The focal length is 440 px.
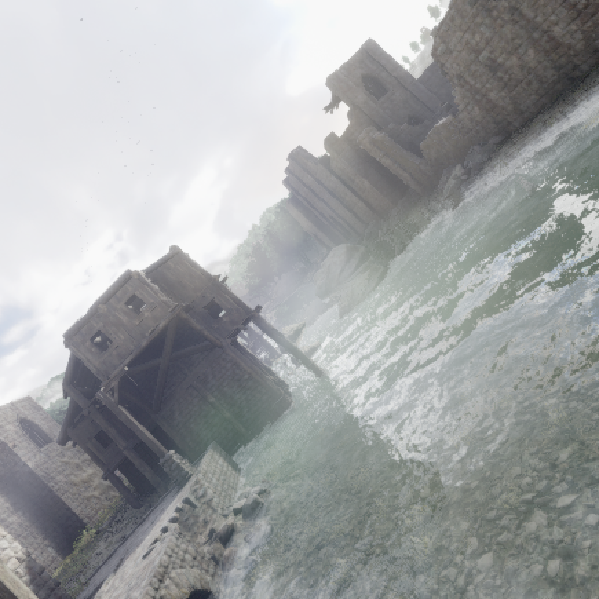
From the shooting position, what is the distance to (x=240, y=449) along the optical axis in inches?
871

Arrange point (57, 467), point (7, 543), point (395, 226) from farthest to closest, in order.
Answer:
1. point (395, 226)
2. point (57, 467)
3. point (7, 543)

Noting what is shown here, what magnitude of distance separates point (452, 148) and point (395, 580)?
2835 cm

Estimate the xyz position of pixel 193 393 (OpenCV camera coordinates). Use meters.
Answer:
(-5.53, 4.76, 22.83)

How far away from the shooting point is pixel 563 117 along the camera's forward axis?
63.9 feet

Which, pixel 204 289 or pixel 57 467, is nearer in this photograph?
pixel 204 289

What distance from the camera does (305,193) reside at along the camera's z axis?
5781 centimetres

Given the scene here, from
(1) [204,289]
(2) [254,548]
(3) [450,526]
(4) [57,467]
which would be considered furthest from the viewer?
(4) [57,467]

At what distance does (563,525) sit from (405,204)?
3654 cm

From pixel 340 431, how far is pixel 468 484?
6.66m

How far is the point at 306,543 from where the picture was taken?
31.0ft

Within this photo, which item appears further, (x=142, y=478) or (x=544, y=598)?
(x=142, y=478)

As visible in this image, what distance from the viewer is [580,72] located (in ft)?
65.1

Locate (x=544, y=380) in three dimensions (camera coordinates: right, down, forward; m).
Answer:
(4.07, 1.33, 7.65)

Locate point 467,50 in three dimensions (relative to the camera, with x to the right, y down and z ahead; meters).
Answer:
(8.76, -13.13, 22.81)

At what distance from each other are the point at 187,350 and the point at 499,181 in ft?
58.5

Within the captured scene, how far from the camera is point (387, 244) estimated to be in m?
39.2

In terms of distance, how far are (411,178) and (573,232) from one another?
83.7ft

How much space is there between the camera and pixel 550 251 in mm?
11791

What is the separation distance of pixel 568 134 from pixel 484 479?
16713 millimetres

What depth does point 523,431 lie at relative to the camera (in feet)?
23.1

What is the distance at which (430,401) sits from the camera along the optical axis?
10.4 meters

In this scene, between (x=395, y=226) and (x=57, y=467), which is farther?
(x=395, y=226)
